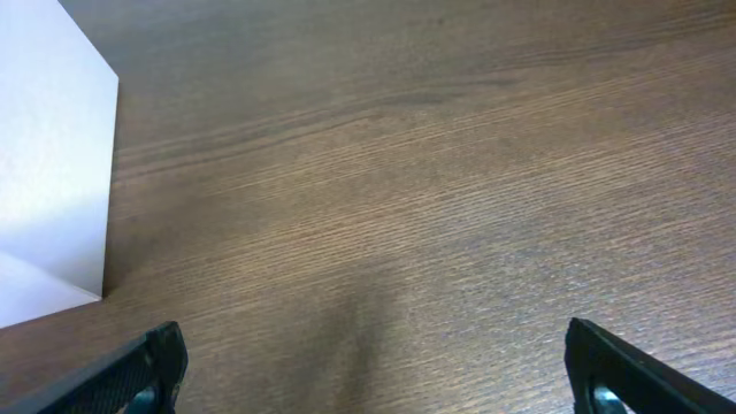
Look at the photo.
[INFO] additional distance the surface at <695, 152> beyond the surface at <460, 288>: 3.1cm.
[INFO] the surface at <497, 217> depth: 20.7cm.
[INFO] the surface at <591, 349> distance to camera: 8.1cm.
